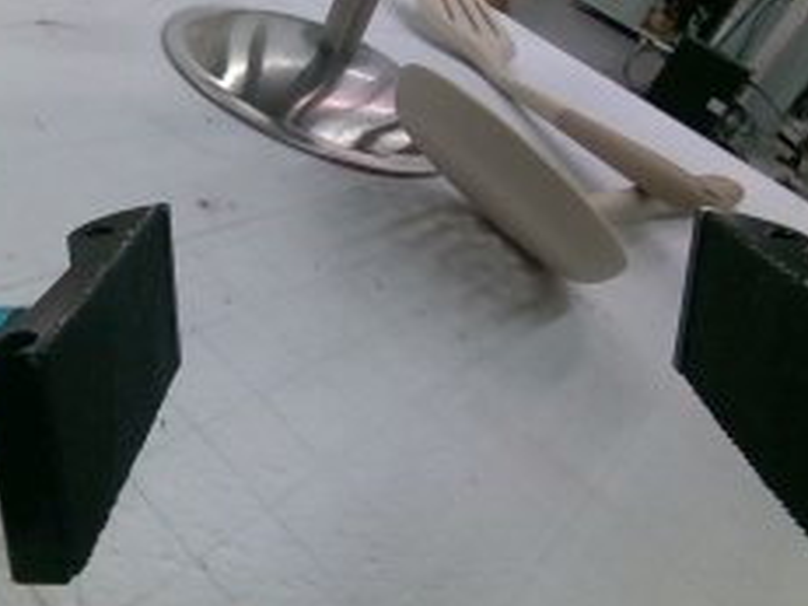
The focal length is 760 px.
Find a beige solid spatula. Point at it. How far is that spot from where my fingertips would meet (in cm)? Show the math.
Where the fingertips would meet: at (421, 270), depth ≈ 11.4 cm
Beige solid spatula: at (512, 183), depth ≈ 23.2 cm
Ahead = object depth − fingertip depth = 23.2 − 11.4 = 11.8 cm
Right of the fingertips ≈ 3.8 cm
Down from the fingertips ≈ -1.8 cm
Total distance = √(ahead² + right² + down²) = √(11.8² + 3.8² + (-1.8)²) = 12.5 cm
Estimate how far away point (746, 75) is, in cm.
272.6
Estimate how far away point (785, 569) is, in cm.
20.8
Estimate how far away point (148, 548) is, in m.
0.140
